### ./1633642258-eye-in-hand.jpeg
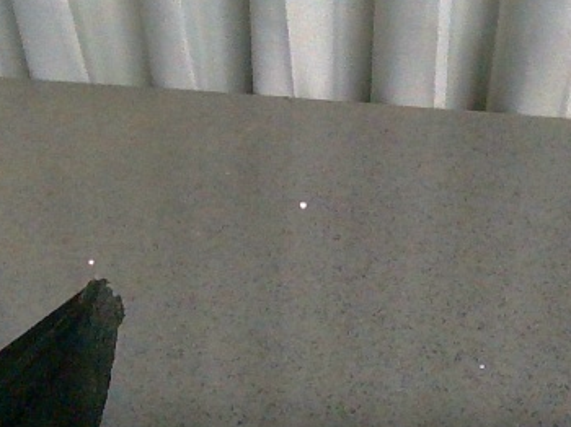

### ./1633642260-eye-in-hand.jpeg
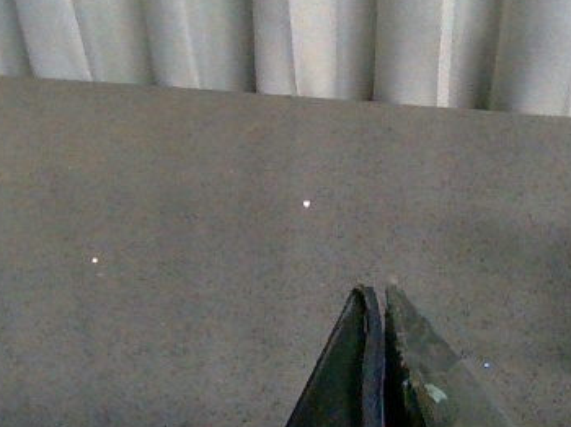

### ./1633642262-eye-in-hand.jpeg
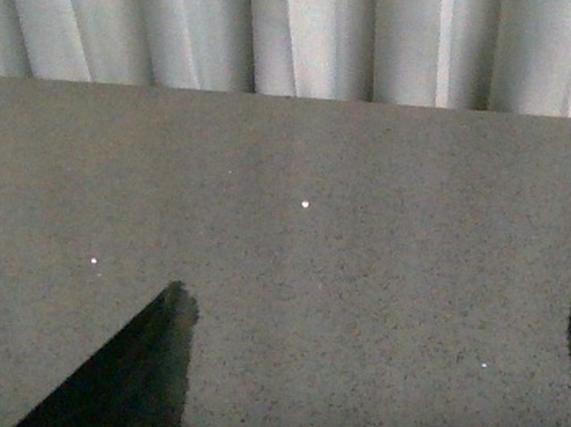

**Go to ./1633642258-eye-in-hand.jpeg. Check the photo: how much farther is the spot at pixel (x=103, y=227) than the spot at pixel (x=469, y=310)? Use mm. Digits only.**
92

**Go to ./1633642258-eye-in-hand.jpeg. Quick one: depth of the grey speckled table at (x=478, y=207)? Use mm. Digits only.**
544

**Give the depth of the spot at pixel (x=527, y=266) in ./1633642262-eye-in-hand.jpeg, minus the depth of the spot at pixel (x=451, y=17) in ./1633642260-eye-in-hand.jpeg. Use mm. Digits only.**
-147

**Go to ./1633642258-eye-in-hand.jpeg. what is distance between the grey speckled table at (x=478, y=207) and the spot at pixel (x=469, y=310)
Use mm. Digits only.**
130

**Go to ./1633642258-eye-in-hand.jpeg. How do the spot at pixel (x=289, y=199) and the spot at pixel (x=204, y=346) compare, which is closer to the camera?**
spot at pixel (x=204, y=346)

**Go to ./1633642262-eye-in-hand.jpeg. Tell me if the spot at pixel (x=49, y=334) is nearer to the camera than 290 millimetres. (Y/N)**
N

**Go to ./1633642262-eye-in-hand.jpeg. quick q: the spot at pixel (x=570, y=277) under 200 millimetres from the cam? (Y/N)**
N

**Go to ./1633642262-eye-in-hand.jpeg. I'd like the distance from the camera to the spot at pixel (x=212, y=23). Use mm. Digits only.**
683

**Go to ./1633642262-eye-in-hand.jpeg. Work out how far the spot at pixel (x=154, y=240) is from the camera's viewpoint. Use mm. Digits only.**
519

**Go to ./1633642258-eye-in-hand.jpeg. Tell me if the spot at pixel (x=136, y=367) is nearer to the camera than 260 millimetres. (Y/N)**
N

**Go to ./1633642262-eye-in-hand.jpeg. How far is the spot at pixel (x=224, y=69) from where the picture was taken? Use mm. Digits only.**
719

